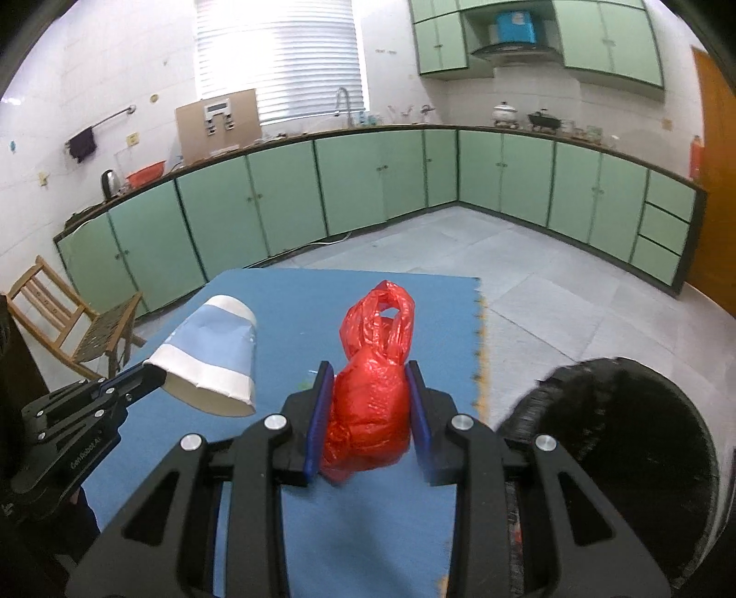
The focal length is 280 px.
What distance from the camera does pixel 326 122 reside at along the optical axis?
70.15 inches

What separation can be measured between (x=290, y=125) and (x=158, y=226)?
1206 mm

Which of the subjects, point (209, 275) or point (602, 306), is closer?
point (602, 306)

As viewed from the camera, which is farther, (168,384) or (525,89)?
(525,89)

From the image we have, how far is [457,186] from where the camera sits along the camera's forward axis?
93.81 inches

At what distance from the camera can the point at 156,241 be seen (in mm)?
1242

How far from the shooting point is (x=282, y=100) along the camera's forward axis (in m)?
1.687

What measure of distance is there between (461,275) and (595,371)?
125.0 centimetres

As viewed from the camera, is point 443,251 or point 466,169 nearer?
point 443,251

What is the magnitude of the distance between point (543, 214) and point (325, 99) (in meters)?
1.951

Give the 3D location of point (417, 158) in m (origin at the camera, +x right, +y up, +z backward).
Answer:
(0.370, 1.123, -2.006)

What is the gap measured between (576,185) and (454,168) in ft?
3.717

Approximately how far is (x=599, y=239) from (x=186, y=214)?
2.635m

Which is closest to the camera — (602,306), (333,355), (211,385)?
(211,385)

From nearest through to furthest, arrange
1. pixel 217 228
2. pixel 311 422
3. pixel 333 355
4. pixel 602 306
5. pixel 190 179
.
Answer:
pixel 311 422 → pixel 333 355 → pixel 602 306 → pixel 190 179 → pixel 217 228

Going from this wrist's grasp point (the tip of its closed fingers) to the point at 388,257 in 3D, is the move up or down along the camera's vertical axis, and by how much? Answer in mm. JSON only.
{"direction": "up", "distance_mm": 300}

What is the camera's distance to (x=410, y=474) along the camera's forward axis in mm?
218

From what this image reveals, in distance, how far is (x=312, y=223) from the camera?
5.908 ft

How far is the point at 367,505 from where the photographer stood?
198 millimetres

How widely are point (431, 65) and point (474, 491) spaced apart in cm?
305.9

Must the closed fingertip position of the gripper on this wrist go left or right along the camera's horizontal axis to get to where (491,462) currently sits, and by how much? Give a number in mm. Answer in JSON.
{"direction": "right", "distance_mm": 30}

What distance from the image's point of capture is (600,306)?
110.3cm

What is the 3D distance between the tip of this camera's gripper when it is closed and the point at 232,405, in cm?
9.8

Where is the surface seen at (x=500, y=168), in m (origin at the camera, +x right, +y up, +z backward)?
(1.042, 1.074, -1.923)

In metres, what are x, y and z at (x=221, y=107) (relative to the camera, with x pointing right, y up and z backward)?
(-0.927, 1.208, -1.264)

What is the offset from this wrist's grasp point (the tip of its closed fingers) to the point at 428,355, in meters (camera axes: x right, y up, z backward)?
(0.070, -0.030, -0.209)

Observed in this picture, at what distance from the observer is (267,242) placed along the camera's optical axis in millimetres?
1684
